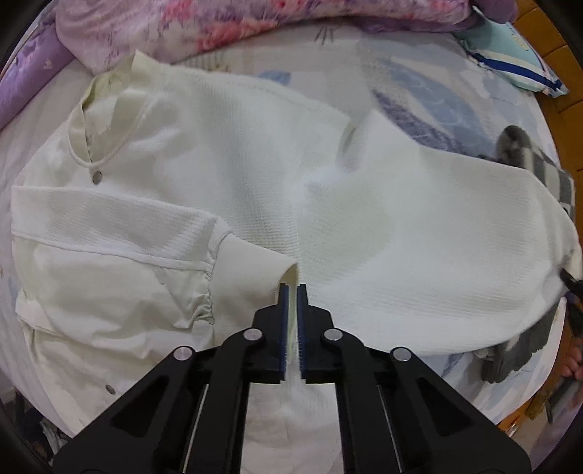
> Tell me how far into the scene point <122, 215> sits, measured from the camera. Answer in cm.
Approximately 16.8 centimetres
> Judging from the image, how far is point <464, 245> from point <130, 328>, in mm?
Approximately 329 millimetres
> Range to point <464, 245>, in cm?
Approximately 16.9 centimetres
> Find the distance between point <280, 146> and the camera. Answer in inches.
Approximately 7.3 inches
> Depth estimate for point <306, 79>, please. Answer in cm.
Approximately 20.3 centimetres
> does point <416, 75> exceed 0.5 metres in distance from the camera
No
